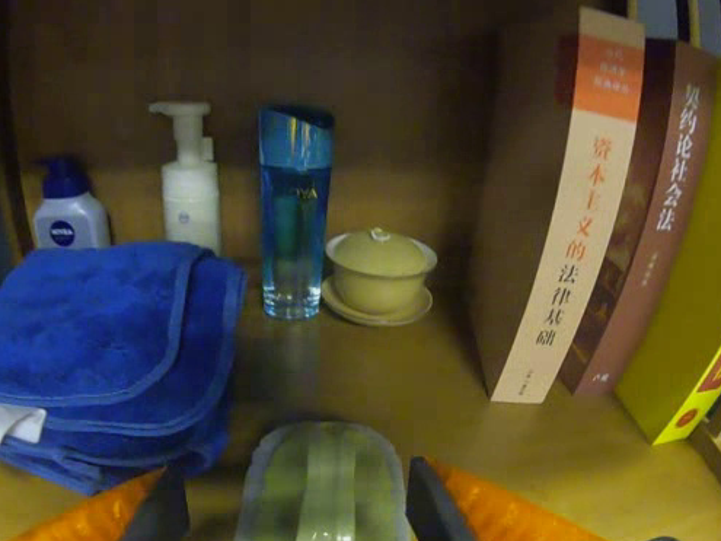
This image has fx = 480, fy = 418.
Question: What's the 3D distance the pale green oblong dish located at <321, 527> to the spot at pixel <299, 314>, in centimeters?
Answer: 25.5 centimeters

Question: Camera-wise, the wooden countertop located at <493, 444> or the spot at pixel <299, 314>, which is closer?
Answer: the wooden countertop located at <493, 444>

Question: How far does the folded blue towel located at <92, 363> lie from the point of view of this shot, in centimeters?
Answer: 21.4 centimeters

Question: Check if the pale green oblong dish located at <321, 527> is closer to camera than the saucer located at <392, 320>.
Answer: yes

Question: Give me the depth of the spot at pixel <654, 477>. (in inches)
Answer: 9.6 inches

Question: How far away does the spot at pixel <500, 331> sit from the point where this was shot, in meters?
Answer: 0.325 meters

